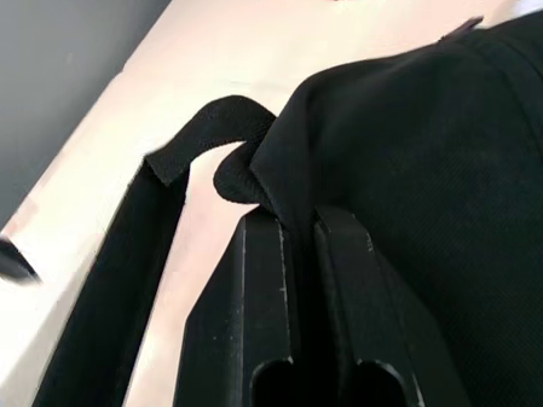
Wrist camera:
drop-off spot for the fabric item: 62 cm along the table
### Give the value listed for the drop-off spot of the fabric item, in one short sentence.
The drop-off spot is listed at 62 cm.

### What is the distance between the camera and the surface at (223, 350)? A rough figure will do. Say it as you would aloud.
sixty-two millimetres

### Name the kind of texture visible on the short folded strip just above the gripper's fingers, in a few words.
Fine woven fabric texture

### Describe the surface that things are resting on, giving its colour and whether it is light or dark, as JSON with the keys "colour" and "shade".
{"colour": "pale beige", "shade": "light"}

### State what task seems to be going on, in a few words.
Gripping or handling black fabric

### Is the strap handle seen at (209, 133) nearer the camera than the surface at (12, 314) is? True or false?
true

